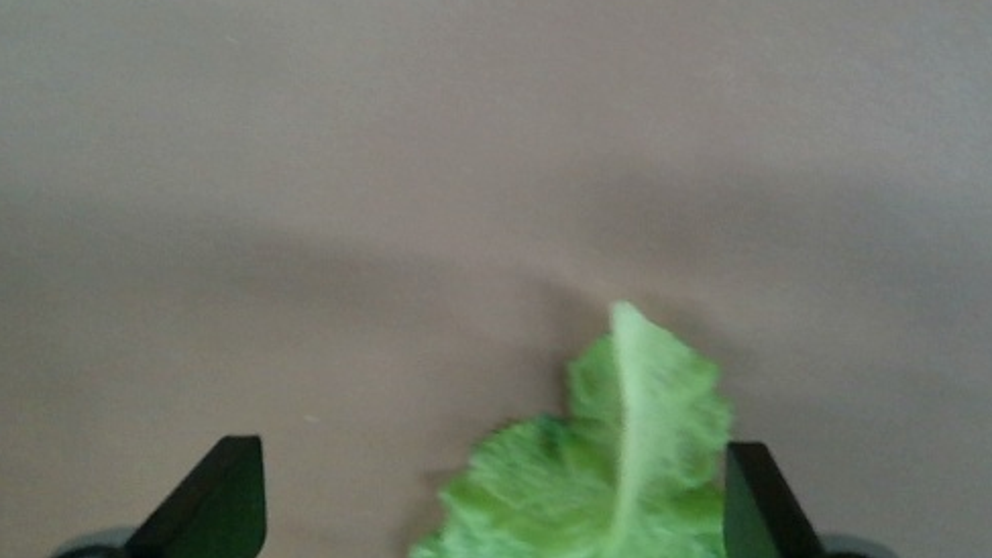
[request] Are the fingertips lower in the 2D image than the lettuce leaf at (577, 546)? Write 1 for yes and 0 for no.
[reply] 0
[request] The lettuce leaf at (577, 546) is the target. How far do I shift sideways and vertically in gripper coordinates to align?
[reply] right by 2.0cm, down by 8.0cm
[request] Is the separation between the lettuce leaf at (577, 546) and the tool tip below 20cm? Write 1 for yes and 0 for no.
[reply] 1
